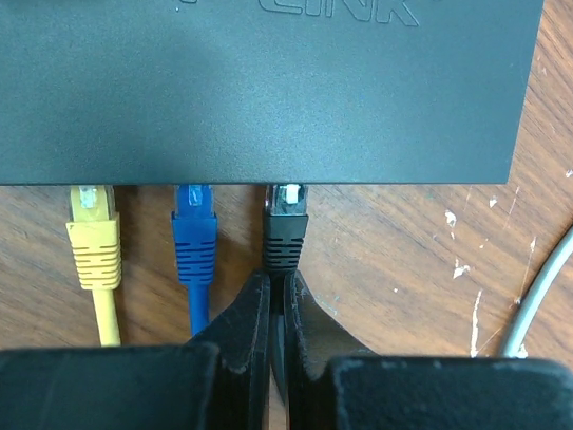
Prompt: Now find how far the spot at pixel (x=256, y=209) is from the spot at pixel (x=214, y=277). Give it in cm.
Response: Approx. 2.8 centimeters

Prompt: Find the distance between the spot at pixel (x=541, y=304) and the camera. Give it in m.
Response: Approx. 0.193 meters

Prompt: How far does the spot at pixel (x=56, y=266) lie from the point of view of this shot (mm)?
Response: Approx. 131 millimeters

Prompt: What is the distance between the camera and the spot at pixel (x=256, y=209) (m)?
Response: Approx. 0.144 meters

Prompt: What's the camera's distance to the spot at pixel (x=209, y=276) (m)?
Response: Approx. 0.130 meters

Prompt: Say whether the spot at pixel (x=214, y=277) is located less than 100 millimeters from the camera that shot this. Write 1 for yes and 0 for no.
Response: 0

